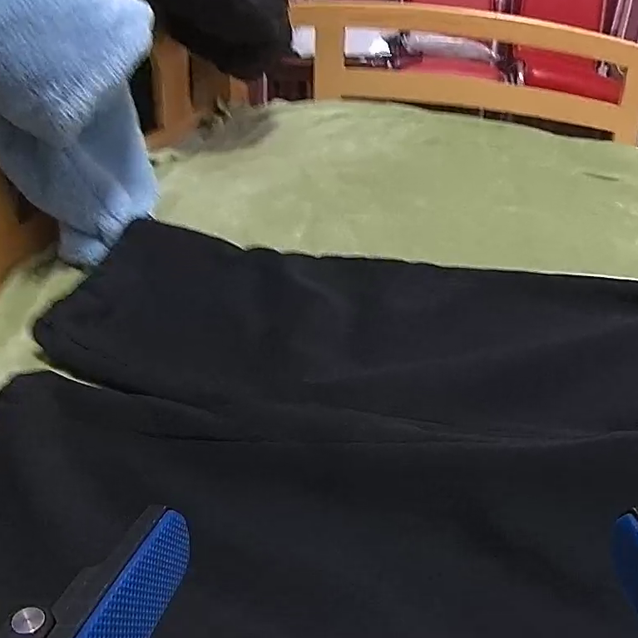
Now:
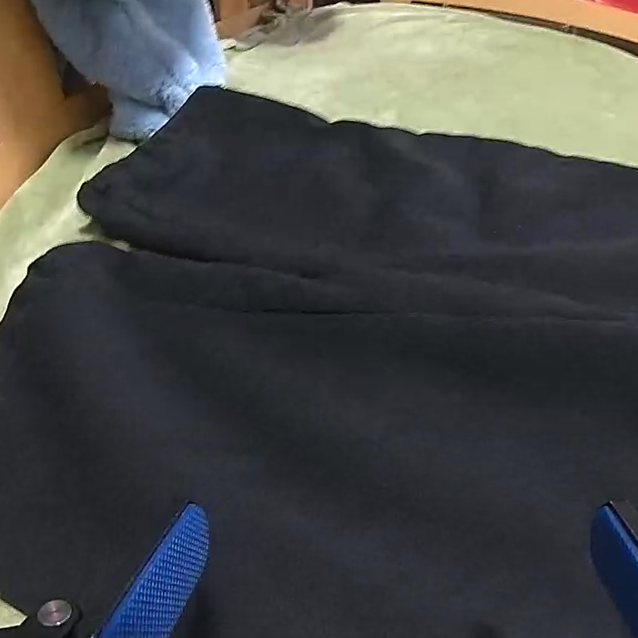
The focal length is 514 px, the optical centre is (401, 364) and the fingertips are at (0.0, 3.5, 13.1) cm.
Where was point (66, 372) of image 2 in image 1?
[28, 481]
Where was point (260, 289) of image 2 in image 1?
[178, 418]
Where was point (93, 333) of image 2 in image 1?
[46, 451]
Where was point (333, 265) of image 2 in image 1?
[236, 395]
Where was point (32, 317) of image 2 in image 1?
[1, 434]
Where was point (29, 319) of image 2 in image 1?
out of view
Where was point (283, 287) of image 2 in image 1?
[195, 417]
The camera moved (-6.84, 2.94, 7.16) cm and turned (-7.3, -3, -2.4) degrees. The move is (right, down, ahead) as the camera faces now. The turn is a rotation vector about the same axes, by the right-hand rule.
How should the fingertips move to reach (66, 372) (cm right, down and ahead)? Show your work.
In image 1: (28, 481)
Lens distortion: too large to triangulate
Depth by eye: about 21.6 cm
Right of the camera: about -16.6 cm
Down from the camera: about 0.4 cm
Offset = (right, down, depth) - fingertips = (-16.6, 0.4, 21.6) - (0.0, 3.5, 13.1) = (-16.6, -3.1, 8.5) cm
Between the fingers? no
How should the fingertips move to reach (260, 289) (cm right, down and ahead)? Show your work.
In image 1: (178, 418)
Lens distortion: too large to triangulate
Depth by eye: about 26.9 cm
Right of the camera: about -7.6 cm
Down from the camera: about -4.0 cm
Offset = (right, down, depth) - fingertips = (-7.6, -4.0, 26.9) - (0.0, 3.5, 13.1) = (-7.6, -7.5, 13.8) cm
Between the fingers? no
